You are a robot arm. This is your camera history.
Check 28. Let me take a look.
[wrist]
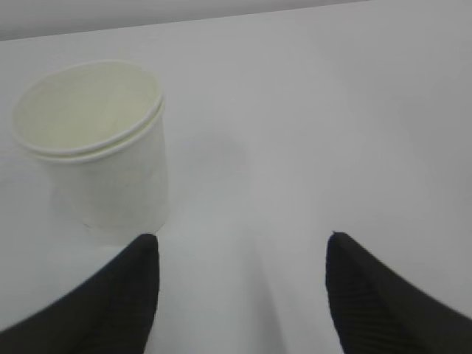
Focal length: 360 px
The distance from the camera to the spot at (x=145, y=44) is 15.9 inches.
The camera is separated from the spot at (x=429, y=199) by 9.5 inches.
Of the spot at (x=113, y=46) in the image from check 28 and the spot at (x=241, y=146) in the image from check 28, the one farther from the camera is the spot at (x=113, y=46) in the image from check 28.
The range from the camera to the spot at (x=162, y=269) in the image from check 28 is 8.1 inches.
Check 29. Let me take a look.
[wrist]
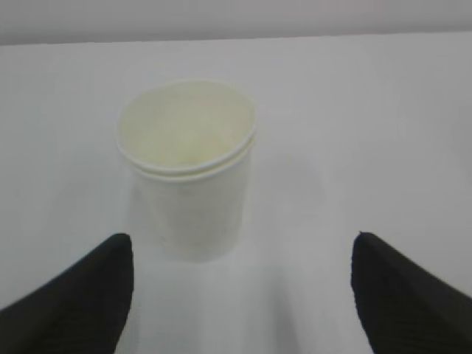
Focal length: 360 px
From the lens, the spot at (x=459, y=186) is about 10.5 inches away.
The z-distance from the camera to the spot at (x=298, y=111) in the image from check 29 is 13.4 inches.
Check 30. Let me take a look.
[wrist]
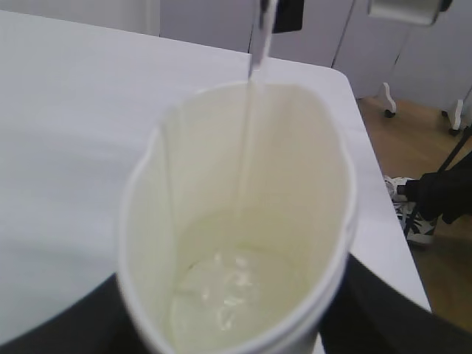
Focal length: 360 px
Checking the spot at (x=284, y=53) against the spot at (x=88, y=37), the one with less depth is the spot at (x=88, y=37).
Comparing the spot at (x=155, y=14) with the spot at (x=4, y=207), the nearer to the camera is the spot at (x=4, y=207).
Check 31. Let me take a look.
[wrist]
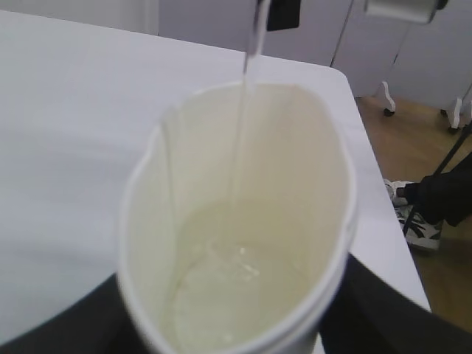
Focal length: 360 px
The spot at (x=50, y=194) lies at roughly 9.8 inches from the camera.
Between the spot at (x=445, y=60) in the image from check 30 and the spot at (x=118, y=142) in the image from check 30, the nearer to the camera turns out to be the spot at (x=118, y=142) in the image from check 30.
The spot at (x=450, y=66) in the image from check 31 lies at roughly 84.2 inches from the camera.
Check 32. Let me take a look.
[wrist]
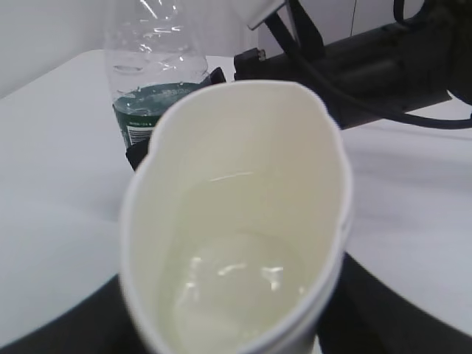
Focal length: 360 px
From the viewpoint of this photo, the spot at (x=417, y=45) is 8.2 inches away.
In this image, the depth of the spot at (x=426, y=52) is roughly 8.1 inches.
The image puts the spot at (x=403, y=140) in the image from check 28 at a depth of 11.2 inches.
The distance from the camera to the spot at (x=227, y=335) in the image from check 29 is 7.3 inches.
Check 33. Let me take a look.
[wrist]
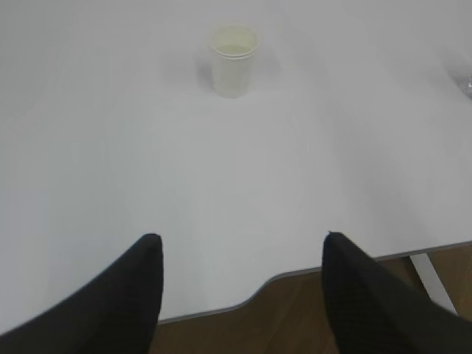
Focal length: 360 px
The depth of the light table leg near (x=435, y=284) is 41.2 inches.
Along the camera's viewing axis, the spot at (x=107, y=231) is 14.8 inches out.
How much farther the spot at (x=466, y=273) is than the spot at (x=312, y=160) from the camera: 25.1 inches.
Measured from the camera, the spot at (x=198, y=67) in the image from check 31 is 17.5 inches away.
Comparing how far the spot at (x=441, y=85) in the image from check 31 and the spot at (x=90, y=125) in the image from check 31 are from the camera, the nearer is the spot at (x=90, y=125) in the image from check 31.
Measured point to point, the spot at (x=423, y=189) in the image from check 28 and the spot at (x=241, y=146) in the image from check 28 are 5.2 inches apart.
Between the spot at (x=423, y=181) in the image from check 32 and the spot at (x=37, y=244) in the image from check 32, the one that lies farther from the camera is the spot at (x=423, y=181) in the image from check 32.
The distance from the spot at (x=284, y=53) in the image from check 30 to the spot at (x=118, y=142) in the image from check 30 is 62.5 inches.
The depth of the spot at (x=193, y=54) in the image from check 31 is 18.5 inches.
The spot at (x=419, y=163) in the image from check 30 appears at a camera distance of 72.5 inches.
